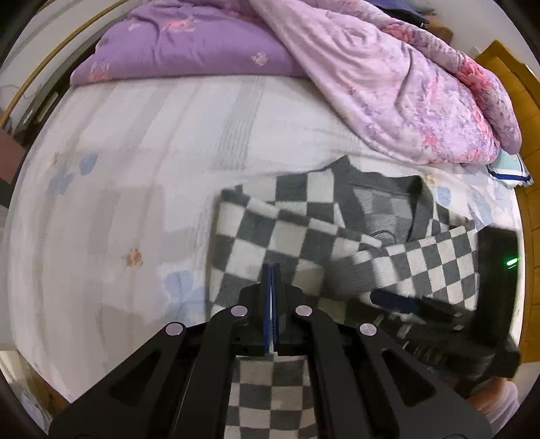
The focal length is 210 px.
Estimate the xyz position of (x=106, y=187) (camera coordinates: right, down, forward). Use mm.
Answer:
(-313, -59, 303)

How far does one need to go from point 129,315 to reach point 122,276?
64 millimetres

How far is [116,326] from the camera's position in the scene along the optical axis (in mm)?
237

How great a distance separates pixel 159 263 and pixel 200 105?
319 millimetres

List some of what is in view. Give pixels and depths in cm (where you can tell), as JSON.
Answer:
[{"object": "grey-and-white checkered sweater", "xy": [304, 230], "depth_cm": 29.8}, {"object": "purple quilt", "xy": [186, 44]}, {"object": "wooden headboard", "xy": [506, 74]}, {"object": "pink floral quilt", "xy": [405, 84], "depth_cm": 32.7}, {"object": "pale floral sheet", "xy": [135, 169], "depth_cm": 31.8}]

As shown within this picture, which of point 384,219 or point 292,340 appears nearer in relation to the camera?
point 292,340

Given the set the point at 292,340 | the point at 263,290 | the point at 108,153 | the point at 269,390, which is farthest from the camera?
the point at 108,153

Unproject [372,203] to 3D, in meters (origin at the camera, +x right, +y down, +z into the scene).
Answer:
(0.180, -0.027, 0.334)

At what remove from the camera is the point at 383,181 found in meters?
0.353

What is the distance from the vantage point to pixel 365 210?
1.071ft

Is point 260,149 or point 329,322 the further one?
point 260,149

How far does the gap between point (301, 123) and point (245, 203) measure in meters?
0.203

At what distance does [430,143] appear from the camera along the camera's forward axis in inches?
12.96

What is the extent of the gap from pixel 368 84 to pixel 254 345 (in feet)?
1.602

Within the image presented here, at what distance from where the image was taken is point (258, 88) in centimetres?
39.4

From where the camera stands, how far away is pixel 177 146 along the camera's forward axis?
338 millimetres

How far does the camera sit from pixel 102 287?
0.822 ft

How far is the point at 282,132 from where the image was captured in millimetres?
363
